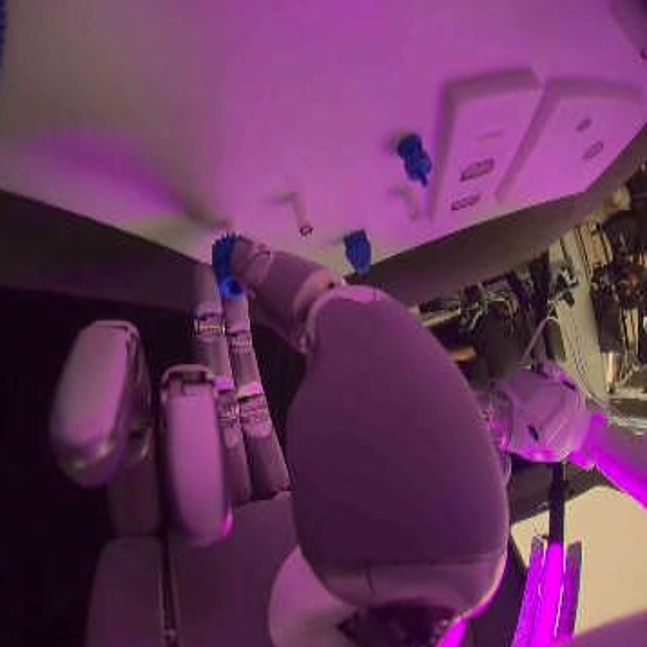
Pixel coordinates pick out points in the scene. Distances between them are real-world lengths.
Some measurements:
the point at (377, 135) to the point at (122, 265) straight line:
17 centimetres
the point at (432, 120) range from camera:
10 centimetres
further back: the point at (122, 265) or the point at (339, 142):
The point at (122, 265)
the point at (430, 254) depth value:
28 centimetres
